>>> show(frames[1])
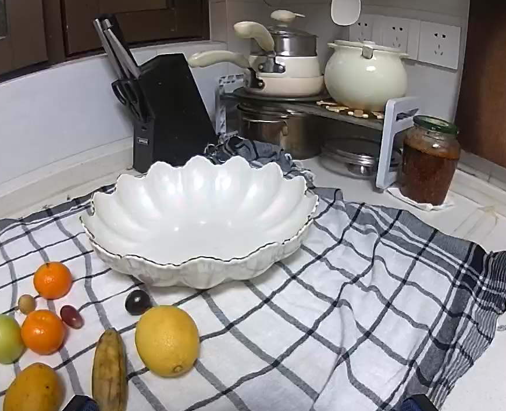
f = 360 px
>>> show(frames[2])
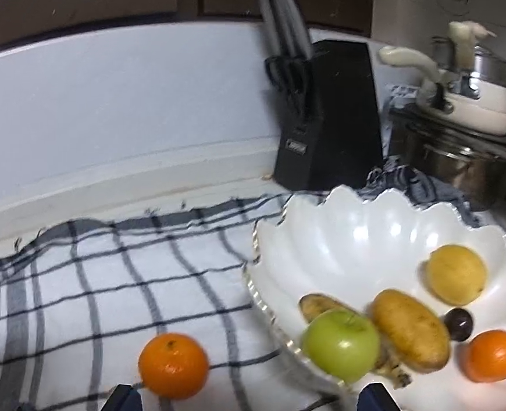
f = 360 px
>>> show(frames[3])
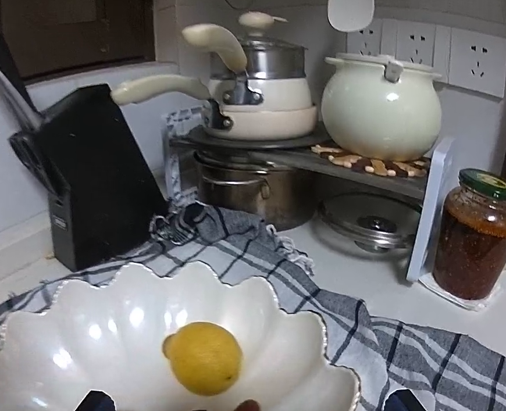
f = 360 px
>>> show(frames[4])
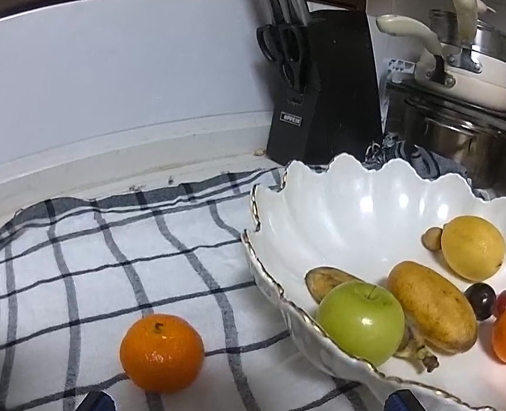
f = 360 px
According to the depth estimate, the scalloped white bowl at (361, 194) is 13in from the camera.
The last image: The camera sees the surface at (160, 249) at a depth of 12in.
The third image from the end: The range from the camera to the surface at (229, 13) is 21in.
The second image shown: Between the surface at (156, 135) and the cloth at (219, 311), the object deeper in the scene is the surface at (156, 135).
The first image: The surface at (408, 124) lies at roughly 24in from the camera.
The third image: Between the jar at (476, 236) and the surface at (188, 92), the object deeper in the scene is the surface at (188, 92).
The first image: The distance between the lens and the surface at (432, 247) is 18in.
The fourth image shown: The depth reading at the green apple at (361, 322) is 6in.
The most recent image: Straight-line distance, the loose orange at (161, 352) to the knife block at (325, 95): 15in.
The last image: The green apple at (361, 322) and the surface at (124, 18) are 17in apart.
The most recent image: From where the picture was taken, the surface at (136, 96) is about 18in away.
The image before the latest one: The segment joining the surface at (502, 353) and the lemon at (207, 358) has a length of 12in.
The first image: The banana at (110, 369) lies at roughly 10in from the camera.
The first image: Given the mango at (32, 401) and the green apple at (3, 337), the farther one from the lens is the green apple.
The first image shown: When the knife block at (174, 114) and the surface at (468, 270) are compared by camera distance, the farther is the knife block at (174, 114).
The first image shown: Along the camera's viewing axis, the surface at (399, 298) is 15in out.
